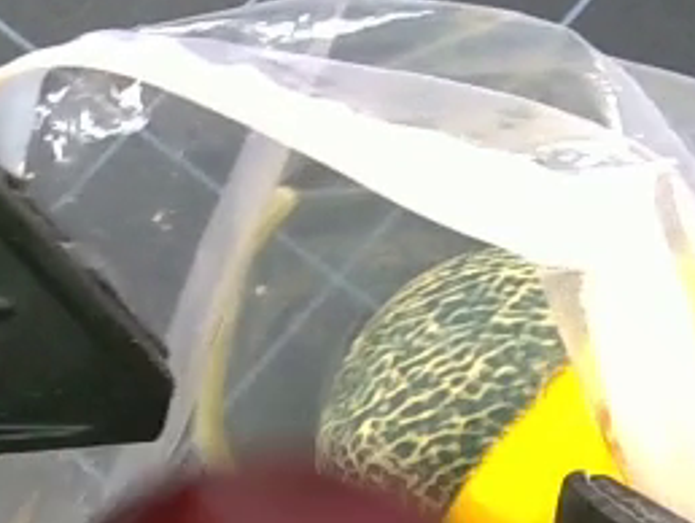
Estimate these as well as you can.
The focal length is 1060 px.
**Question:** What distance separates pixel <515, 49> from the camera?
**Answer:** That's 407 millimeters.

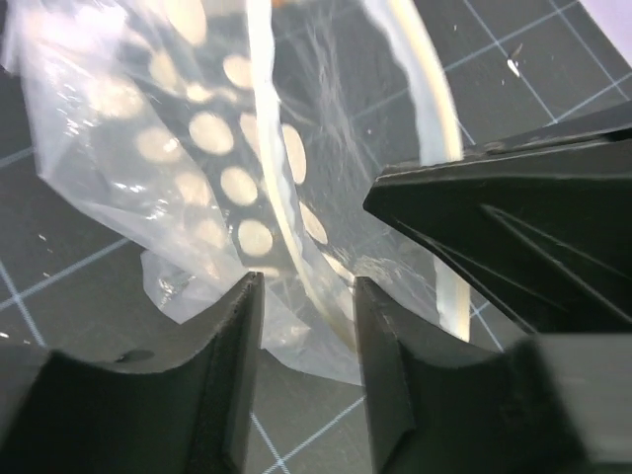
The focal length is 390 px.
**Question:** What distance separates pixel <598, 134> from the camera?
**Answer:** That's 95 millimeters.

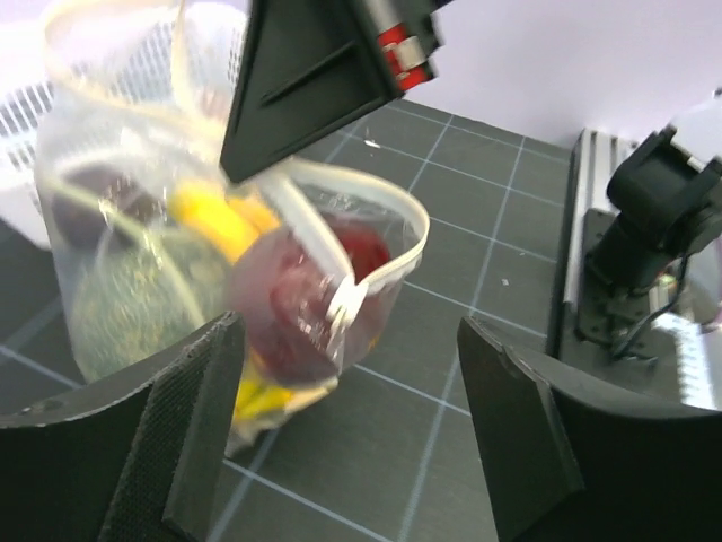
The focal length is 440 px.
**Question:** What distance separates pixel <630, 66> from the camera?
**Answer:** That's 586 millimeters.

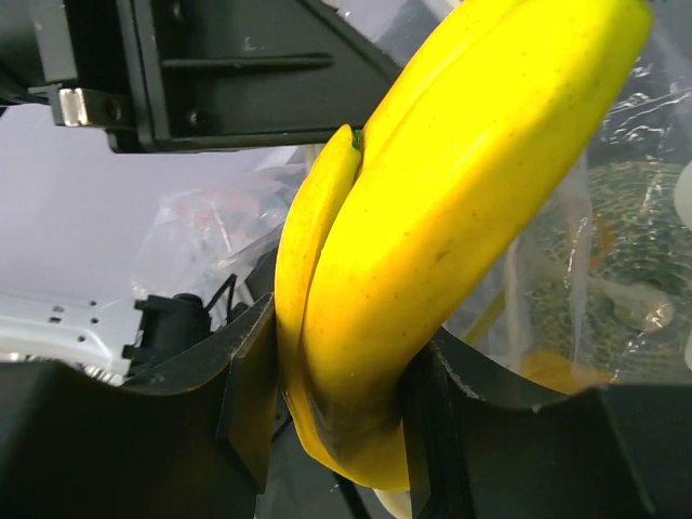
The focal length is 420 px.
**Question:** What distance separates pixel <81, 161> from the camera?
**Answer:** That's 585 millimeters.

